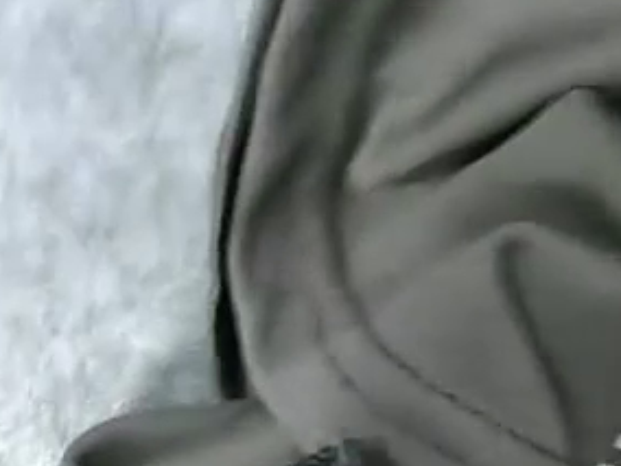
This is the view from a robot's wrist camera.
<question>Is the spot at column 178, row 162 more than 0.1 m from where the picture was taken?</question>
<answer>yep</answer>
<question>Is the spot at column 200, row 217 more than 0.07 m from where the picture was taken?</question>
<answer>yep</answer>
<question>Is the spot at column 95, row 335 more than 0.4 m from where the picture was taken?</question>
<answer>nope</answer>
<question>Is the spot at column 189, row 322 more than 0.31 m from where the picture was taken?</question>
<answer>nope</answer>
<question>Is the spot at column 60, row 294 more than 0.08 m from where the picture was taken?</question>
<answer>yep</answer>
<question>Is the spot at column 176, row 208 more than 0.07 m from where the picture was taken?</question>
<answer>yep</answer>
